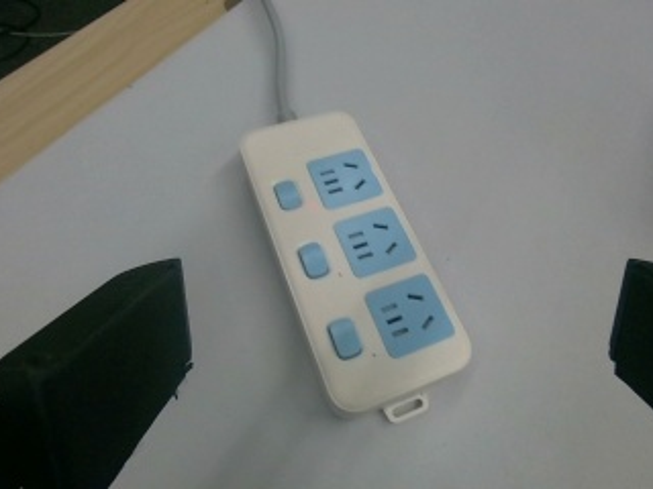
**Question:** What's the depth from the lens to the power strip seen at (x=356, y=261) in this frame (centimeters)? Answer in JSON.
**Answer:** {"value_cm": 22.1}

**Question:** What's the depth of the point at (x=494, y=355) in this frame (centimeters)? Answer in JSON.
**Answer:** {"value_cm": 23.1}

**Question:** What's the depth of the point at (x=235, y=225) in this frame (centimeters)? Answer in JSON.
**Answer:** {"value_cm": 26.3}

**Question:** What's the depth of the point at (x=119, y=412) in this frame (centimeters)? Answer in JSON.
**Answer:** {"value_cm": 7.0}

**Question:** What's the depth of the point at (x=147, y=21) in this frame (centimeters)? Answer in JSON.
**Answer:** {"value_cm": 37.6}

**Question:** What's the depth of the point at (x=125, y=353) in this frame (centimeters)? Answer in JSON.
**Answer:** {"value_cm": 7.1}

